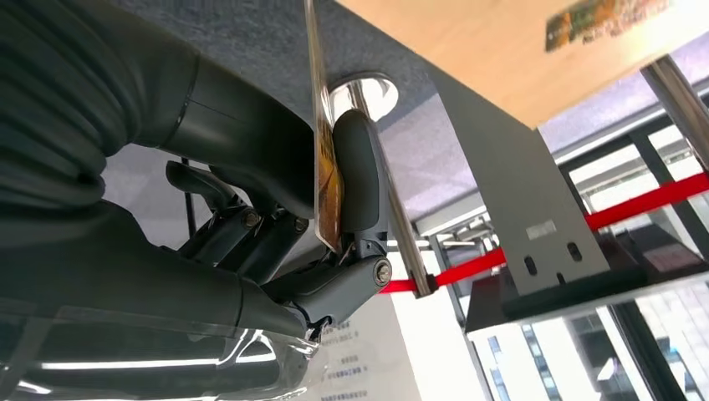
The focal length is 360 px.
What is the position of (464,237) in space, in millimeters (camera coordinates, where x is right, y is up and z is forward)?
(1320, -383, 4280)

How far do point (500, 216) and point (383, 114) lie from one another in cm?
95.2

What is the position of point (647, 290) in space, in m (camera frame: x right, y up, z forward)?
(0.615, -0.178, 0.745)

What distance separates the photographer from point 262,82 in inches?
53.77

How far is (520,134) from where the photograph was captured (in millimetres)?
983

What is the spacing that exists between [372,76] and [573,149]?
253.9cm

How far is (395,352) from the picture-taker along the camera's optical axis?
3.005 meters

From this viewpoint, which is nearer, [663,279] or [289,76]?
[663,279]

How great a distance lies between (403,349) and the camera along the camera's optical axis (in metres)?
2.966

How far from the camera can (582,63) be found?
41.9cm

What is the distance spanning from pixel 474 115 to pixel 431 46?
80.6 cm

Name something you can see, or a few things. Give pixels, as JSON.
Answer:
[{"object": "card", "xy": [322, 142]}]

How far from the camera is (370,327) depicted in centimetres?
320.8

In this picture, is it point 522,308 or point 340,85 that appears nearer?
point 522,308

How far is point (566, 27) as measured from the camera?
35.2 cm

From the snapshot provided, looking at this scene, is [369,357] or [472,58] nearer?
[472,58]

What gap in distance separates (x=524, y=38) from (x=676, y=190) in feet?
2.654

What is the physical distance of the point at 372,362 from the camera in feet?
10.286
